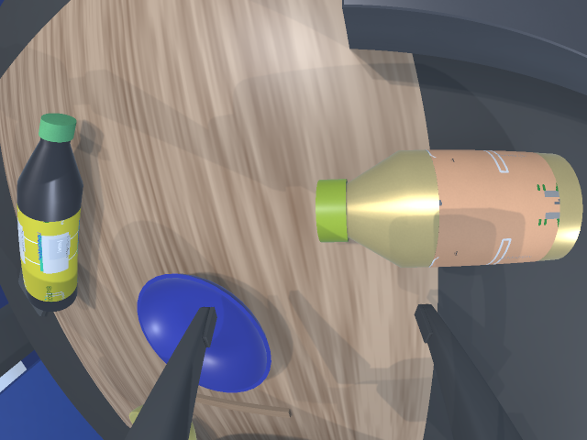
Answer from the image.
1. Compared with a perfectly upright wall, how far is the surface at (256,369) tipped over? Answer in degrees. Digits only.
35
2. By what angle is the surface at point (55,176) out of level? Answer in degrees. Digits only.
68
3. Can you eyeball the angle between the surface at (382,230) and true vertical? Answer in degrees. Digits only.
59
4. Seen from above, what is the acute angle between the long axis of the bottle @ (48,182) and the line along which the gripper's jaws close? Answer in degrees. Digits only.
64
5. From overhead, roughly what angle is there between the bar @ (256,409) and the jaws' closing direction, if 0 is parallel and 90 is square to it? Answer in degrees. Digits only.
8
